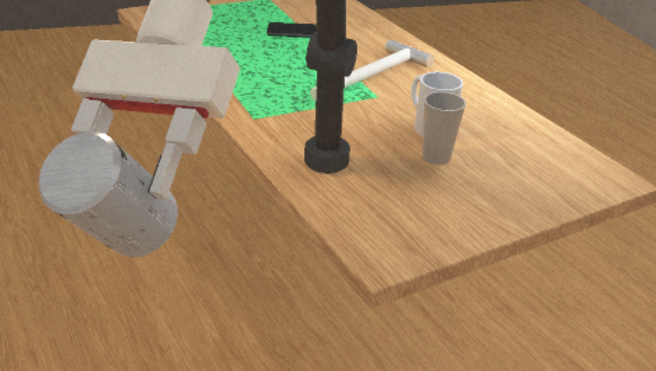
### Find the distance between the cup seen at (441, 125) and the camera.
1164 mm

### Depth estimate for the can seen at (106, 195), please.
575 mm

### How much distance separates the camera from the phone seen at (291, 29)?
1651 mm

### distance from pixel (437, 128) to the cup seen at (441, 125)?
9 mm

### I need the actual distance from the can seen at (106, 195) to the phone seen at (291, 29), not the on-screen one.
1136 mm

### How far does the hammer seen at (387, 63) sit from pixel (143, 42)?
868 mm

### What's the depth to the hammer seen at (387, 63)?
1494 mm

